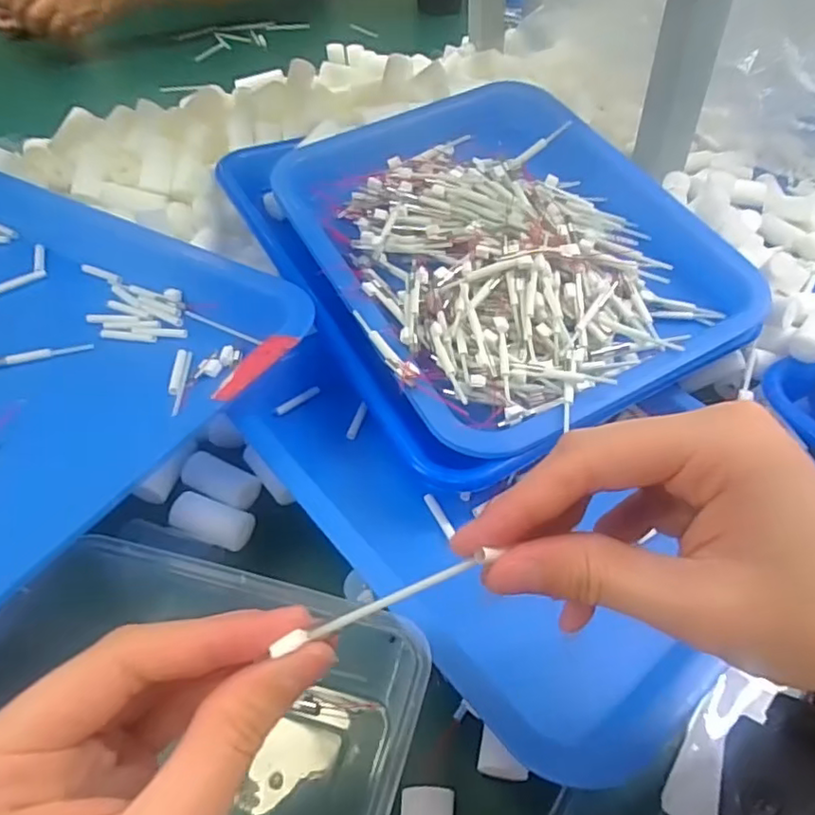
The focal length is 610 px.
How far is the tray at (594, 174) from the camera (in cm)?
39.0
